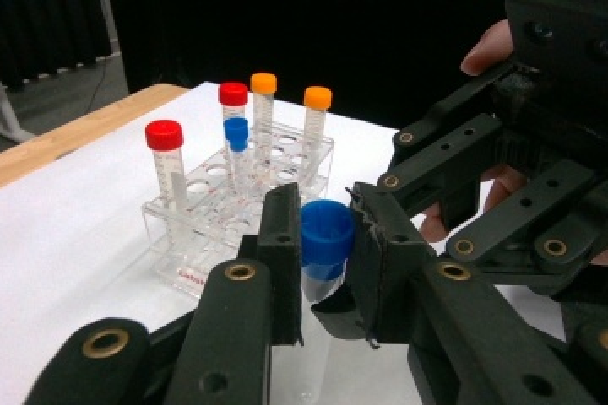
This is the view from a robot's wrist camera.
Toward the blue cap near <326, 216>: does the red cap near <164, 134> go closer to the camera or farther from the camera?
closer

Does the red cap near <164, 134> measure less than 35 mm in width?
yes

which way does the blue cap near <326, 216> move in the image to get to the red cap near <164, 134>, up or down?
up

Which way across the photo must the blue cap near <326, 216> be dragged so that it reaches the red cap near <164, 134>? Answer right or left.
left

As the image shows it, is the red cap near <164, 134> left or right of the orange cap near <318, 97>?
left

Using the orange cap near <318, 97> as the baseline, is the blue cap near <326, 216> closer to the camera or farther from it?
closer

